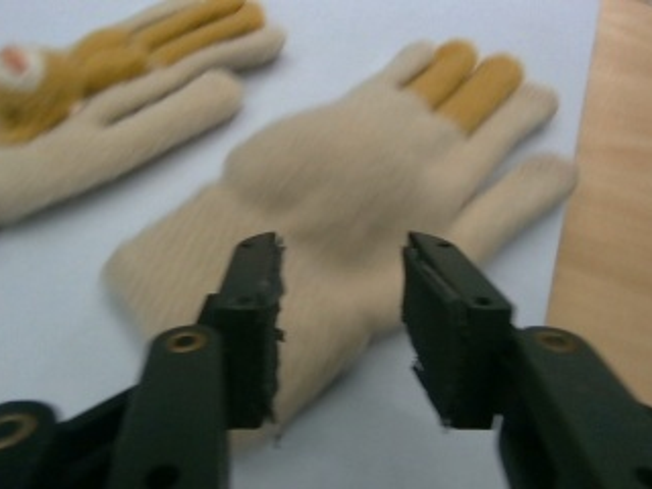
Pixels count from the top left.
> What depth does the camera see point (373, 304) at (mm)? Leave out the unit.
132
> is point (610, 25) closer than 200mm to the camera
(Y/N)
N
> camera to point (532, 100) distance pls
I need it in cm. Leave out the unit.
19.5
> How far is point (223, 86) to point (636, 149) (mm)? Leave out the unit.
199
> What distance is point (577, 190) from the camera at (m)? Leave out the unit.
0.204
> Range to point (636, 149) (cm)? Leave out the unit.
22.2
